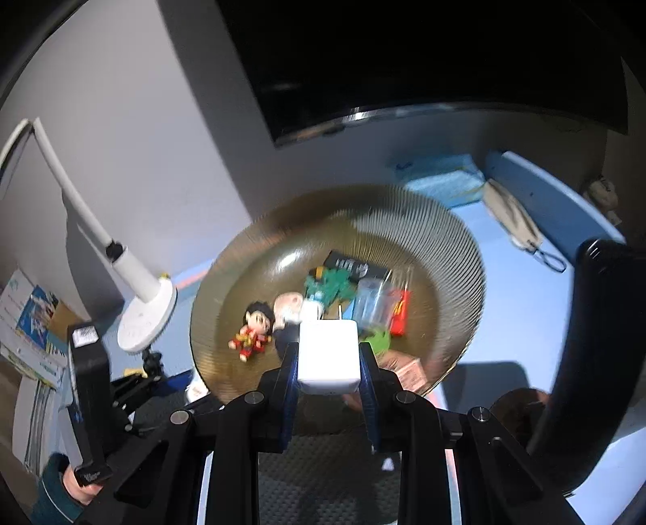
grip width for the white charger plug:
2.6 cm
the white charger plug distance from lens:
10.5 cm
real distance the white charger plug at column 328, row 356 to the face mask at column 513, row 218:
34.1 cm
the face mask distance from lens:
27.2 cm
